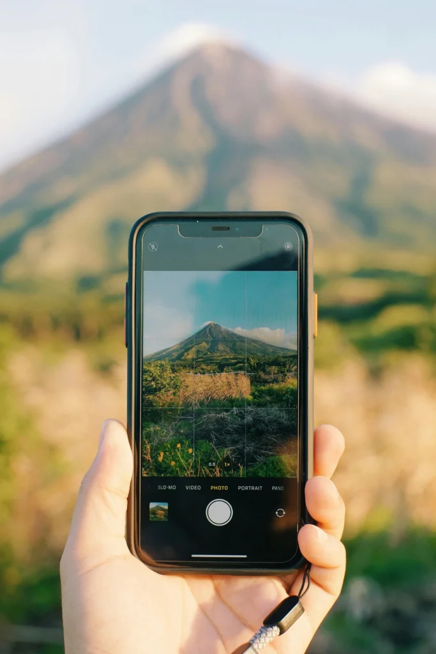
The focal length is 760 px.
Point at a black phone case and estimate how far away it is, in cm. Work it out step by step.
Pixel: (138, 391)
Endpoints: (200, 572), (229, 211)
Apparent span = √((229 − 200)² + (572 − 211)²) = 362 px
True span ≈ 15.5 cm
Distance from the camera = focal length × true span / apparent span = 760 × 15.5 / 362 = 32.5 cm
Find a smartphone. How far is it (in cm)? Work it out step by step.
Pixel: (219, 389)
Endpoints: (217, 573), (222, 214)
Apparent span = √((222 − 217)² + (573 − 214)²) = 359 px
True span ≈ 15.4 cm
Distance from the camera = focal length × true span / apparent span = 760 × 15.4 / 359 = 32.6 cm
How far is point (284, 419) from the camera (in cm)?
32.5
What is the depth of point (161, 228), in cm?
33.4
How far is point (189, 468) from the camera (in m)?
0.323
